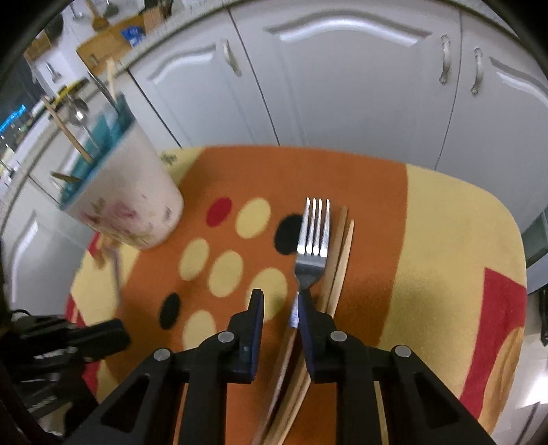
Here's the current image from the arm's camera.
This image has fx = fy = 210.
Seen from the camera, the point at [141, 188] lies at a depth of 157 millimeters.
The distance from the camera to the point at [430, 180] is 157 millimeters.
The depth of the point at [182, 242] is 200 millimeters.
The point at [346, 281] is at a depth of 142 millimeters.
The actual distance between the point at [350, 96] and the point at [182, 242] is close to 431 millimeters.
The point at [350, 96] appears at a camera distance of 351 millimeters.
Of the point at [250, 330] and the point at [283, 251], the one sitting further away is the point at [283, 251].
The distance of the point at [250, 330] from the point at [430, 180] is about 200 millimeters.
